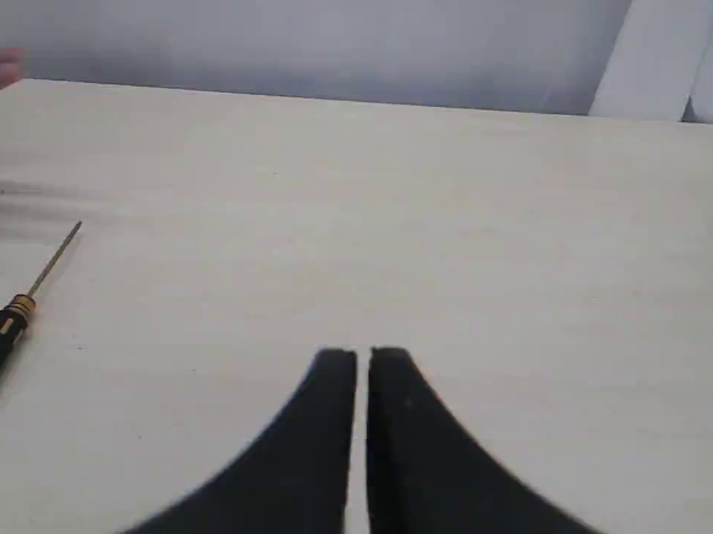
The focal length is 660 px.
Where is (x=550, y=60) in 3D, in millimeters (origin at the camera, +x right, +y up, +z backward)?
(203, 217, -695)

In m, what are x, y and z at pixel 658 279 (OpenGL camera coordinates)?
(0.207, -0.009, -0.460)

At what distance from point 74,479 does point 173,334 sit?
99 mm

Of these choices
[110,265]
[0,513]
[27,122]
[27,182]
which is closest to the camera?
[0,513]

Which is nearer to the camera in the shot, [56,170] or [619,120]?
[56,170]

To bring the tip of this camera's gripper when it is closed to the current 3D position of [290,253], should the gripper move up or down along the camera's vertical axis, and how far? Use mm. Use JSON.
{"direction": "up", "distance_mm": 33}

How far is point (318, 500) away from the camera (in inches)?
2.72

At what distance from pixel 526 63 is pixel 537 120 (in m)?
0.066

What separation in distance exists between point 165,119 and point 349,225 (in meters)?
0.233

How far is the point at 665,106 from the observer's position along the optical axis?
710mm

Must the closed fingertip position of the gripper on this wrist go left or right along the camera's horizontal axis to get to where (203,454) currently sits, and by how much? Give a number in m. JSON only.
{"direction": "left", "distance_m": 0.072}

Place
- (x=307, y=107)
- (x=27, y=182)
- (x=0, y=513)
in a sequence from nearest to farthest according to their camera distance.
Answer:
(x=0, y=513)
(x=27, y=182)
(x=307, y=107)

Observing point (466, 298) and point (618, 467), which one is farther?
point (466, 298)

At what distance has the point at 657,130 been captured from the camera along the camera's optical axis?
68.4cm

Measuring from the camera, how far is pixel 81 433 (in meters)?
0.313

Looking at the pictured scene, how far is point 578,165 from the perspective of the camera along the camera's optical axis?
598 millimetres

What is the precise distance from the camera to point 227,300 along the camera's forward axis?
1.317ft

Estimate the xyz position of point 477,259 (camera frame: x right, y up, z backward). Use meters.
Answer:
(0.084, 0.005, -0.461)

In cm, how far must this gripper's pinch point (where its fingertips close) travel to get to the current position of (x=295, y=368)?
24.3

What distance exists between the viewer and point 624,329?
0.413 metres

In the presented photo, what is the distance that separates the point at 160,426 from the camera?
320mm

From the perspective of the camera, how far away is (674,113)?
714mm

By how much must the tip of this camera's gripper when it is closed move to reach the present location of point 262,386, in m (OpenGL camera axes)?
(-0.050, -0.039, -0.225)

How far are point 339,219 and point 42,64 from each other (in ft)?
1.328

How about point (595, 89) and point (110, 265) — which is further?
point (595, 89)

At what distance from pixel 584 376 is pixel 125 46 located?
0.548m

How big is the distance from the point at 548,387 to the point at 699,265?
0.192 m
